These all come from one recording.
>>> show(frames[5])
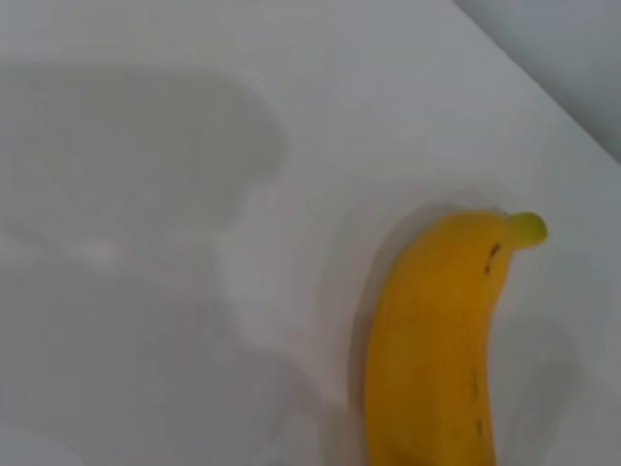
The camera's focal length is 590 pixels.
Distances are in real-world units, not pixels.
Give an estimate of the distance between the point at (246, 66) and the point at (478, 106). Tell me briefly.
About 4.5 inches apart.
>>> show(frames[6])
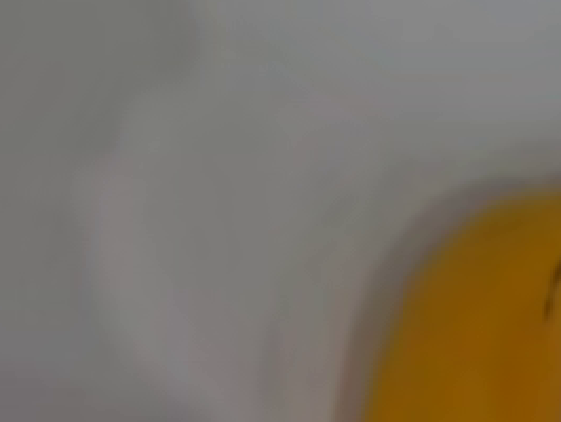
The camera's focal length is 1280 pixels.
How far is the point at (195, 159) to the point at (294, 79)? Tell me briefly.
approx 1.2 inches
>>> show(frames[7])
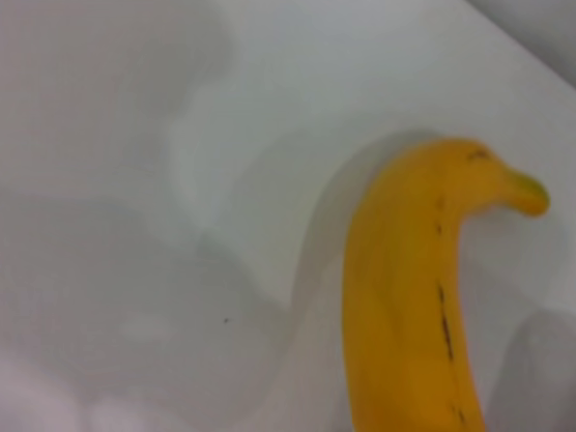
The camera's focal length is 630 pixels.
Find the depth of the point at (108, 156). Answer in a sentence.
The camera is 8.6 inches from the point at (108, 156).
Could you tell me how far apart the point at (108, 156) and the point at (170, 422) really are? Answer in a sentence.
They're about 3.7 inches apart.
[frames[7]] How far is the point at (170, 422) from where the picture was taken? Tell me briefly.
Around 8.6 inches.
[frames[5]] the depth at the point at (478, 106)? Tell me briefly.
About 10.4 inches.
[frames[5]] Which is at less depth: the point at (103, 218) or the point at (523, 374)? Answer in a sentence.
The closer one is the point at (103, 218).
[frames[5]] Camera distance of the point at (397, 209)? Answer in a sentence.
That's 9.1 inches.
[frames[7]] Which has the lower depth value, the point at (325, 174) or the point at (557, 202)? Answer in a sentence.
It looks like the point at (325, 174) is nearer.
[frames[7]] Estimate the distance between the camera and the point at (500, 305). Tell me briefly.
About 11.7 inches from the camera.
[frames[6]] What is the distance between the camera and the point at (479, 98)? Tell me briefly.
11.4 inches.
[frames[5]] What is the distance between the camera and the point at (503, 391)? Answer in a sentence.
The point at (503, 391) sits about 9.4 inches away.
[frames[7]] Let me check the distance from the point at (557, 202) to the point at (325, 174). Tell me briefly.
Roughly 5.4 inches in a straight line.
